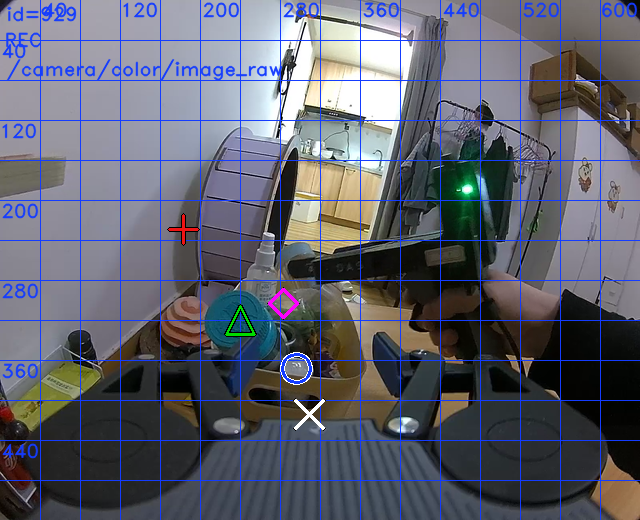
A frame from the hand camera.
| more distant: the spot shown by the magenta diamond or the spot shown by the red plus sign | The spot shown by the red plus sign. |
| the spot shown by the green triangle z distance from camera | 19.4 centimeters. |
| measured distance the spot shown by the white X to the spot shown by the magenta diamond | 13.4 centimeters. |
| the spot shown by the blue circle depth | 24.3 centimeters. |
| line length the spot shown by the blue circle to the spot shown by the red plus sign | 115.9 centimeters. |
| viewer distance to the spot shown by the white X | 23.8 centimeters. |
